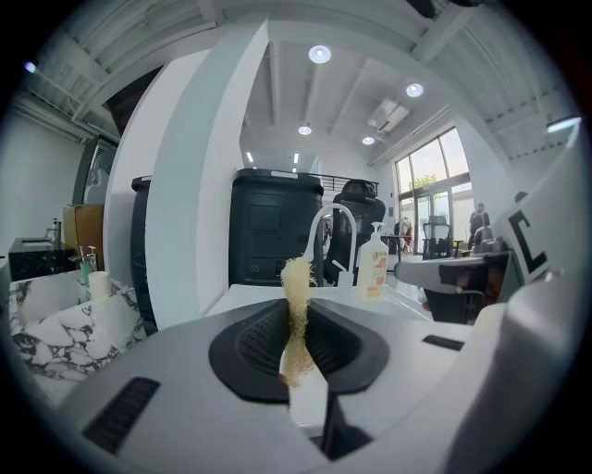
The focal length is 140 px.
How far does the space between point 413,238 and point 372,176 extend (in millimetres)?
3558

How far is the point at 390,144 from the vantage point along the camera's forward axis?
183.27 inches

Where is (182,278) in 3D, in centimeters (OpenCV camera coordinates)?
(-31.7, 13.0, 32.5)

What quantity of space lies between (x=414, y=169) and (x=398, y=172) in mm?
958

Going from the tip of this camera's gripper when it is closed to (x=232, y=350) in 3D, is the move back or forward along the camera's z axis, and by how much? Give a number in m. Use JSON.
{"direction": "back", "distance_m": 0.063}

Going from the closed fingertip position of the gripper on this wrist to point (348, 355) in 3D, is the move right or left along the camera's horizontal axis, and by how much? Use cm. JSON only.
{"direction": "right", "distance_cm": 2.1}

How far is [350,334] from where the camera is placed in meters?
0.060

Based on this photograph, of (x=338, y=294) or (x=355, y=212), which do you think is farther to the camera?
(x=355, y=212)

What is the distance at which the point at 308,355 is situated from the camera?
0.096 metres

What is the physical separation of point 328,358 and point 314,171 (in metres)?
6.751

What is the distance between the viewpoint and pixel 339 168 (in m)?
5.911

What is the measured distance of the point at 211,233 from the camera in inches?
16.41

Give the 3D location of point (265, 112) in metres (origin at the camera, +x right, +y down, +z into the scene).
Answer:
(-1.176, -4.874, 4.551)

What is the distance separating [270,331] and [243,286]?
1.675 ft

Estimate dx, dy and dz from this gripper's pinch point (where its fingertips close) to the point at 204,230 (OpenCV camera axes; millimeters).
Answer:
(-275, -59, 266)

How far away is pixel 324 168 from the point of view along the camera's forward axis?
19.197 ft

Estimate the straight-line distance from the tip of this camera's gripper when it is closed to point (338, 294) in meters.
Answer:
0.447

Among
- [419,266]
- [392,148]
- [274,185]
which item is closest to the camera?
[419,266]

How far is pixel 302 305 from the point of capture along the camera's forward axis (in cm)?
9.8

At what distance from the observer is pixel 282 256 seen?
2.236 ft

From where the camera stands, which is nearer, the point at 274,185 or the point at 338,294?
the point at 338,294

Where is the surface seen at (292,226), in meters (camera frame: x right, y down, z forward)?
(-0.007, -0.033, 0.695)

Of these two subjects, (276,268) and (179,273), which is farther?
(276,268)

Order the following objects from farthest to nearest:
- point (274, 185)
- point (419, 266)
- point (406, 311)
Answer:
1. point (274, 185)
2. point (406, 311)
3. point (419, 266)

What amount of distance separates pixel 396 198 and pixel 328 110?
466.7 cm

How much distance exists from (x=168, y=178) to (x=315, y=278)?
77.5cm

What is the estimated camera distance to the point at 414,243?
4.412 metres
